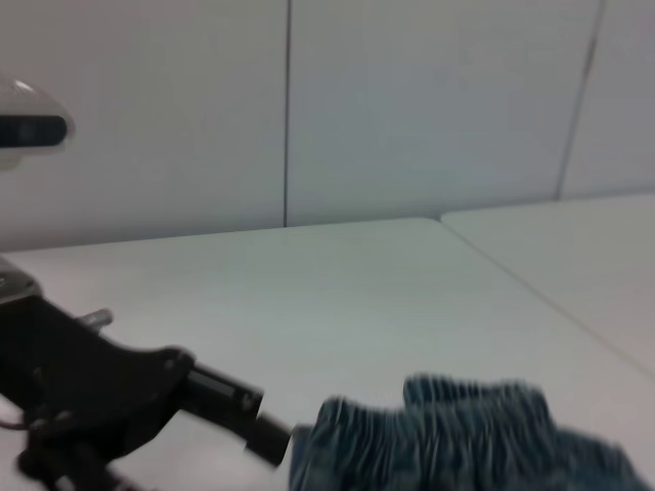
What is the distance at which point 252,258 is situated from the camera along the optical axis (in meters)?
0.638

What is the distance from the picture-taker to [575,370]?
48.8cm

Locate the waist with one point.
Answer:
(450, 431)

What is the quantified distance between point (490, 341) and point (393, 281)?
12.2cm

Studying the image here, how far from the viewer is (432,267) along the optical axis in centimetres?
64.1

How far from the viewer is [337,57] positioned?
25.70 inches

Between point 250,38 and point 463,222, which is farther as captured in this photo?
point 463,222

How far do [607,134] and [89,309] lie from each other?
0.659m

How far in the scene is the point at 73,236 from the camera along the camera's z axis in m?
0.660

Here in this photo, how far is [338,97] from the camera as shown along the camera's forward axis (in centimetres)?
67.2

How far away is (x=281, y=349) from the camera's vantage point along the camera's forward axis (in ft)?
1.619

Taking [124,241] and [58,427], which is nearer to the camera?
[58,427]

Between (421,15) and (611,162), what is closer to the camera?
(421,15)

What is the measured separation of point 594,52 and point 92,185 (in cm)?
59.2

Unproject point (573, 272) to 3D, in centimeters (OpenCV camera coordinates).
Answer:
(24.8, 2.7, 64.8)

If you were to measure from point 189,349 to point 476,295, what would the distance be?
0.893 feet

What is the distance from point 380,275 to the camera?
2.026 ft

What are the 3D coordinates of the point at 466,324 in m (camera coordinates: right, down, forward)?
(0.115, 0.068, 0.541)
